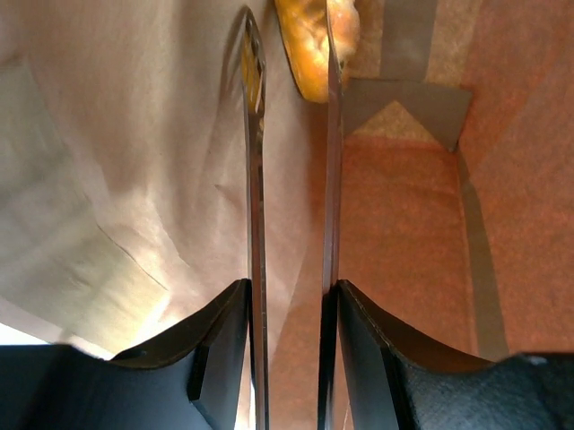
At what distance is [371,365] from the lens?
0.082 m

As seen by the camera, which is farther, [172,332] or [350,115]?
[350,115]

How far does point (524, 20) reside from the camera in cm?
21.4

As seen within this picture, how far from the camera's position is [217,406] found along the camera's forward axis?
0.283 ft

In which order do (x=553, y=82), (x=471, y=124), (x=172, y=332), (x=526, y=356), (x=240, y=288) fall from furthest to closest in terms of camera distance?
(x=471, y=124) → (x=553, y=82) → (x=240, y=288) → (x=172, y=332) → (x=526, y=356)

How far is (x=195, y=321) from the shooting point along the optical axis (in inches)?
3.67

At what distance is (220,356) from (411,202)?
233 mm

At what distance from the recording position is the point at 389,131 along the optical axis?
1.048 feet

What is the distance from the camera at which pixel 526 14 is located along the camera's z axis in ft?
0.697

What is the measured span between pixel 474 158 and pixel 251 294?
0.225 meters

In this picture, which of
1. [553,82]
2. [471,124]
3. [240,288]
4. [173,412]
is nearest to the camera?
[173,412]

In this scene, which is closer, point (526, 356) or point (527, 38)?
point (526, 356)

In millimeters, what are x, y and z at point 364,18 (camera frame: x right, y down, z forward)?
(50, -144, 248)

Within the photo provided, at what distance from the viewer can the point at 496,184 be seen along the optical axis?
0.811ft

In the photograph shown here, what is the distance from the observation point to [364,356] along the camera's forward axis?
3.57 inches

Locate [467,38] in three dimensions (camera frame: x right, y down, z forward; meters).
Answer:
(0.120, -0.127, 0.242)

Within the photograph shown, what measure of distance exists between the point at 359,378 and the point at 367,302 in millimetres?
24

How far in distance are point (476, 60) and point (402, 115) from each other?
69 millimetres

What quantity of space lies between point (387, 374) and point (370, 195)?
23.3cm

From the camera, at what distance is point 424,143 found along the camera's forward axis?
0.318 m

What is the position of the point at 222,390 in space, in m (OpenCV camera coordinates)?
(-0.019, 0.045, 0.092)

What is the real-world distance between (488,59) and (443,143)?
0.266 ft

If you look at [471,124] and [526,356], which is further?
[471,124]
